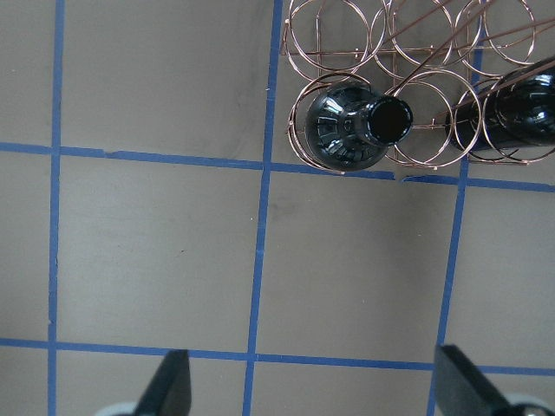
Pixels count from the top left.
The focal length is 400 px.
[request] Along the approach direction, how far must the gripper still advance to reach the bottle at (345, 143)?
[reply] 14.5 cm
[request] How much should the hand move in the plane normal to the approach direction to point right at the bottle at (345, 143)?
[reply] right: 3.6 cm, up: 9.3 cm
